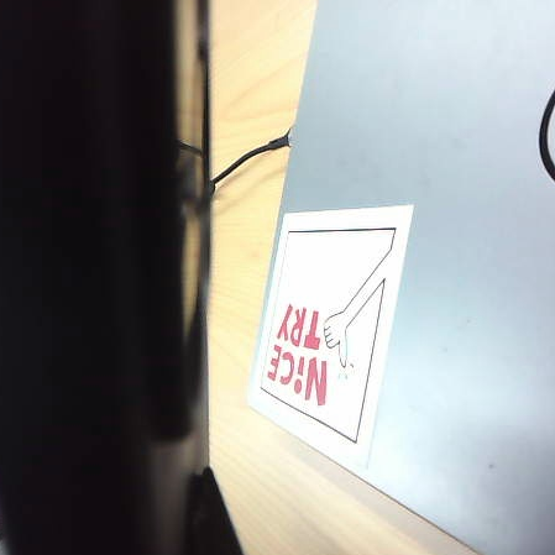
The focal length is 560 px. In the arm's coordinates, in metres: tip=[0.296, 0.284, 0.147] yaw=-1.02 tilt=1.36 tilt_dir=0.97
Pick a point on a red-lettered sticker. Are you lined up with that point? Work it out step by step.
Red-lettered sticker: at (331, 333)
Going straight down, the gripper lands at: (548, 536)
Error right in the picture ~ -0.067 m
Error up in the picture ~ 0.080 m
Picture right, in the arm's axes = (cos(yaw), sin(yaw)) = (cos(-1.02), sin(-1.02)) = (0.523, -0.852)
Picture up, in the arm's axes = (-sin(yaw), cos(yaw)) = (0.852, 0.523)
Move = error right * picture right + error up * picture up = -0.067 * (0.523, -0.852) + 0.080 * (0.852, 0.523) = (0.033, 0.099) m
Target = tip + move = (0.296, 0.284) + (0.033, 0.099) = (0.329, 0.383) m
Distance to move = sqrt(0.033**2 + 0.099**2) = 0.104 m
Lined up (within 0.02 m)? 0.104 >= 0.02, so no
